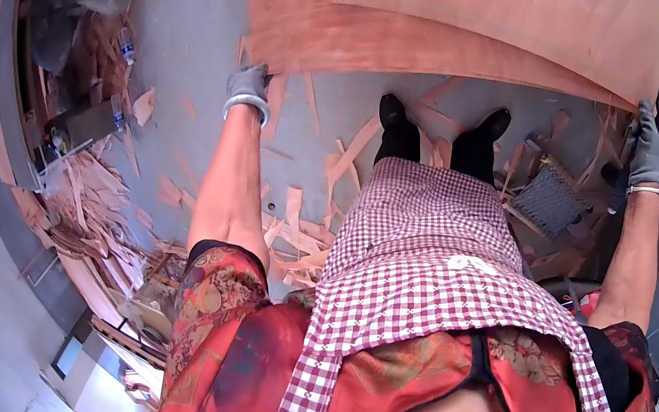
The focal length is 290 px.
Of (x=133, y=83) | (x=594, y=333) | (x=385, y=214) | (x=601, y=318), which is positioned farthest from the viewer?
(x=133, y=83)

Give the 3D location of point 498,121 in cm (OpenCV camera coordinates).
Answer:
(60.5, -31.5, 89.0)

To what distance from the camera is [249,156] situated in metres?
0.36

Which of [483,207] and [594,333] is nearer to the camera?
[594,333]

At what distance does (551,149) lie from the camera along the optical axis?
90.3cm

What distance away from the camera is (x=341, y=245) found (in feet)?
1.71

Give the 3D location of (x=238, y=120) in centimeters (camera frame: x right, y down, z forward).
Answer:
(-12.6, -11.2, 36.3)

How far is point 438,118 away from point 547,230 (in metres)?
0.62

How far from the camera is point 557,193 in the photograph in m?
0.78

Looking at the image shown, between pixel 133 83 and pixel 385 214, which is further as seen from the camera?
pixel 133 83

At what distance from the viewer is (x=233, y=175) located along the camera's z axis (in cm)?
32.4

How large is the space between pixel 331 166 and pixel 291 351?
1073mm

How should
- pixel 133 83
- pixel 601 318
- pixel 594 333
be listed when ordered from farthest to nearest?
pixel 133 83
pixel 601 318
pixel 594 333

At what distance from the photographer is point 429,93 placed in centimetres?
98.8

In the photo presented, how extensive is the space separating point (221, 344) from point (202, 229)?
158mm

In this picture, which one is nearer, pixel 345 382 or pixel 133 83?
pixel 345 382

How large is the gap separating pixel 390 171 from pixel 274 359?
0.53m

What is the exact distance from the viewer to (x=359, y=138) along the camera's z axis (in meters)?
1.12

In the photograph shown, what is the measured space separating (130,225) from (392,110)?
2308mm

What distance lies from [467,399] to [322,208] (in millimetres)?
1211

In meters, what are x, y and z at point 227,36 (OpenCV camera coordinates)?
(-0.477, -0.728, 1.056)

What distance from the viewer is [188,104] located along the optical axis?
1299mm

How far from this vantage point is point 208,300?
207mm
